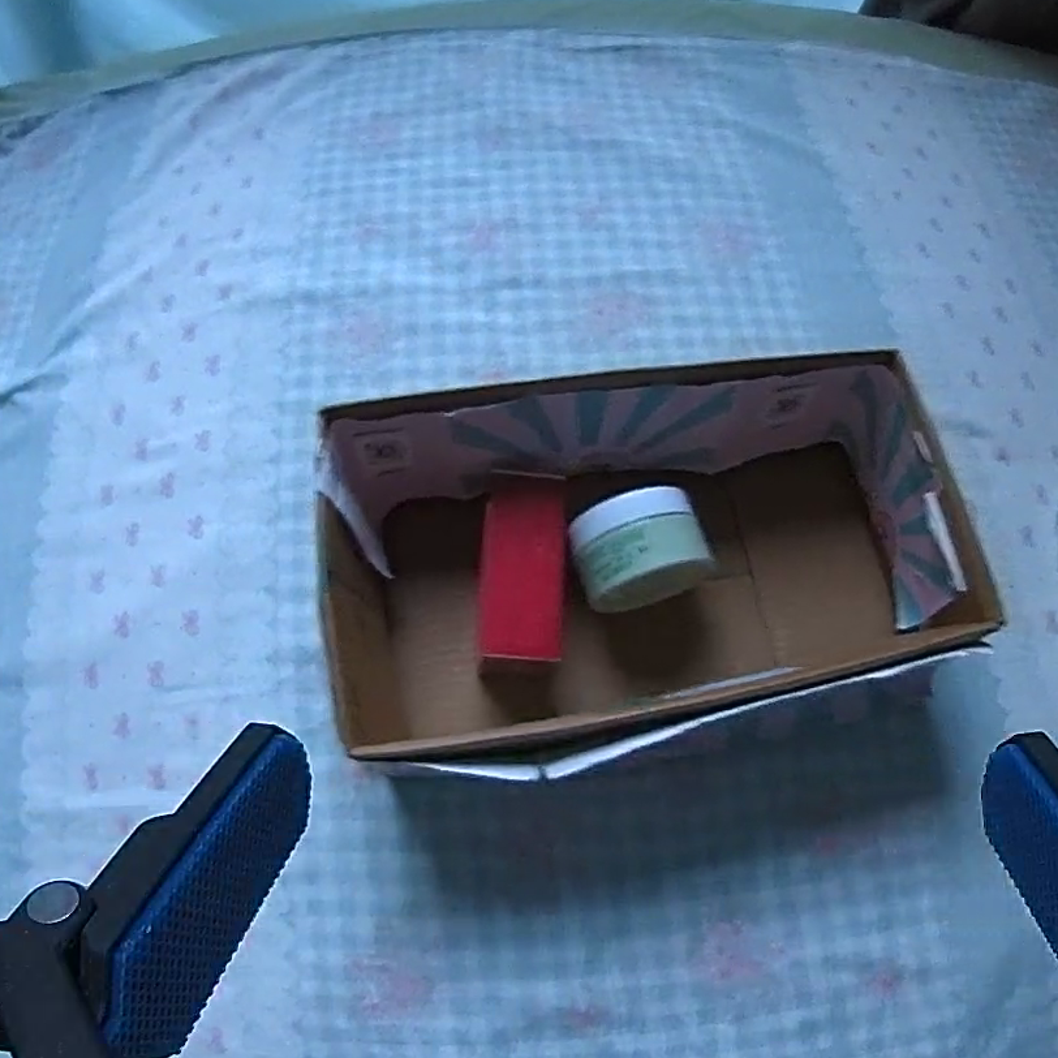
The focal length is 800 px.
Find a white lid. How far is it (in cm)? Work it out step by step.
Location: (652, 500)
Endpoints: (568, 531), (685, 495)
Span in pixels = sqrt((685 - 568)^2 + (531 - 495)^2) = 122 px
Actual span ≈ 6.2 cm
Depth = focal length * actual span / span in pixels = 800 * 6.2 / 122 = 40.7 cm
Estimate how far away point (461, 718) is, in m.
0.402
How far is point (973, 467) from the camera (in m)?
0.507
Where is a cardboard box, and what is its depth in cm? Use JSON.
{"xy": [812, 465], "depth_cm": 48.7}
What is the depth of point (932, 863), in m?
0.397
